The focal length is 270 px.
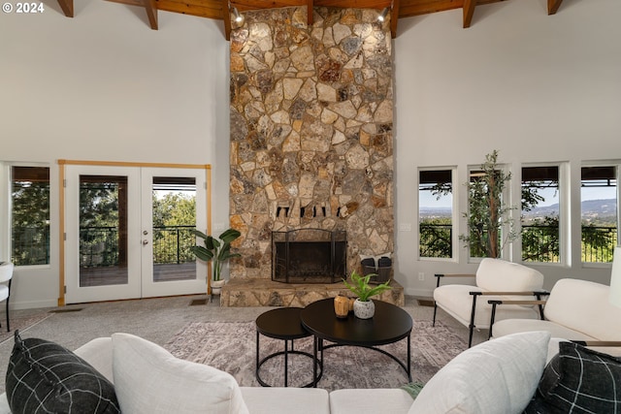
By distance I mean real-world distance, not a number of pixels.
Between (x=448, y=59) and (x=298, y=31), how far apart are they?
2529mm

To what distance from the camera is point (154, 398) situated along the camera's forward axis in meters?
0.80

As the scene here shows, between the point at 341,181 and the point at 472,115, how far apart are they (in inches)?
91.3

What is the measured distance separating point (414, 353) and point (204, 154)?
161 inches

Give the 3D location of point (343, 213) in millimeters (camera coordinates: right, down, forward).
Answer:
(542, 113, 4516)

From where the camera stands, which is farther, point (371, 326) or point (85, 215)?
point (85, 215)

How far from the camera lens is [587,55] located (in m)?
4.02

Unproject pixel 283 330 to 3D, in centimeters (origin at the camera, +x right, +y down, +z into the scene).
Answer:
(-21, 97, 213)

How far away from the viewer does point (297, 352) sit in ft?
7.96

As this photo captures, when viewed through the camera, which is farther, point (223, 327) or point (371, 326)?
point (223, 327)

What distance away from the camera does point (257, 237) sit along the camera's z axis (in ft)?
14.8

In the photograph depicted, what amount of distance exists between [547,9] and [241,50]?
4844mm

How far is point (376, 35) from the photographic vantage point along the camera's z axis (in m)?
4.53

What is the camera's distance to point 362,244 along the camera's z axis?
4469 millimetres

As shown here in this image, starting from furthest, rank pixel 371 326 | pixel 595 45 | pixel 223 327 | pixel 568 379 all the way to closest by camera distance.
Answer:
pixel 595 45 > pixel 223 327 > pixel 371 326 > pixel 568 379

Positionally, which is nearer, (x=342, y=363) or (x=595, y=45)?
(x=342, y=363)

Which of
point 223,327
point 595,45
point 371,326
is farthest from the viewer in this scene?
point 595,45

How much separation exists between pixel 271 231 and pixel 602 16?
5.91m

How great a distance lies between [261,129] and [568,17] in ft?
16.4

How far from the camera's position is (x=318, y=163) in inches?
178

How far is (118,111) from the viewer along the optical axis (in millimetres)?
4215

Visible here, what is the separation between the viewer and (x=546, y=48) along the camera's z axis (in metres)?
4.17

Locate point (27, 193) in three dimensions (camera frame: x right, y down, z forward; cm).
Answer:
(-417, -20, 400)
